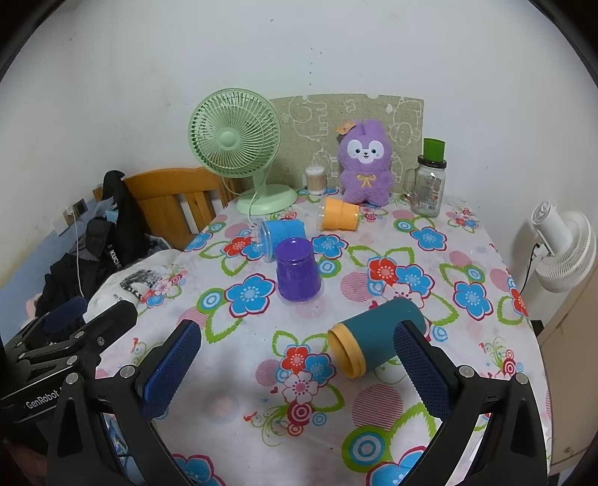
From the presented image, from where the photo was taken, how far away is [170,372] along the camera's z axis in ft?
0.24

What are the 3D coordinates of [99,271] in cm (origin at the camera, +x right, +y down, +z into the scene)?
(-80.2, 6.7, 67.8)

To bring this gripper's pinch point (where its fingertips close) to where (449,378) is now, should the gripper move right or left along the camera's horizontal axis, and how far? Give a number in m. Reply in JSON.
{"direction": "right", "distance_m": 0.053}

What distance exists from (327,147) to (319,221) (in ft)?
0.79

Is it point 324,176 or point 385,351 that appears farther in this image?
point 324,176

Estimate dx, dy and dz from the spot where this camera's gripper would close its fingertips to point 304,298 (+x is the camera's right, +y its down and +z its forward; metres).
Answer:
(0.009, 0.027, 0.206)

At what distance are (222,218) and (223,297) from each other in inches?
11.63

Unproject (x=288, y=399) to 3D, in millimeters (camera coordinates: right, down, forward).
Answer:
(-10, 165, 227)

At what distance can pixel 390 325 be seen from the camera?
0.23 meters

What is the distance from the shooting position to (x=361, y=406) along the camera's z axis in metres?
0.21

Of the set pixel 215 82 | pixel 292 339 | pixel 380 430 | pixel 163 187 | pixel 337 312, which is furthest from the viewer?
pixel 163 187

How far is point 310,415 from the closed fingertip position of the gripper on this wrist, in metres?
0.16

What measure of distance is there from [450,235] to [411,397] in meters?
0.37

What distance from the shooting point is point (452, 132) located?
464 millimetres

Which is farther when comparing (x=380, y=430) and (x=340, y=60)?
(x=340, y=60)

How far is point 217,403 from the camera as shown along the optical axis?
22.5cm

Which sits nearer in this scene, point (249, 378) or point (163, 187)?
point (249, 378)

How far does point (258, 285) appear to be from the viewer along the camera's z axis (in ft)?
1.25

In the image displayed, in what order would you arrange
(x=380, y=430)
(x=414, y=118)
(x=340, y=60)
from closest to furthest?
(x=380, y=430)
(x=340, y=60)
(x=414, y=118)

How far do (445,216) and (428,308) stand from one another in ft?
1.06

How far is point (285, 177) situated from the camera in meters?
0.69

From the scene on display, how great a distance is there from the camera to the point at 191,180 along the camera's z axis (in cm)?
72.6

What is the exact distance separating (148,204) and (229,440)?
3.229ft

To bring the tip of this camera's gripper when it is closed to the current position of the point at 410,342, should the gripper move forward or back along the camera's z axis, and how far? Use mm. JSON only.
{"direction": "back", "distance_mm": 38}

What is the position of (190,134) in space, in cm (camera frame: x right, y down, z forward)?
(-24.9, -28.1, 44.0)

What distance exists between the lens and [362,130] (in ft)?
1.69

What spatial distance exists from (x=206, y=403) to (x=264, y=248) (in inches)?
11.88
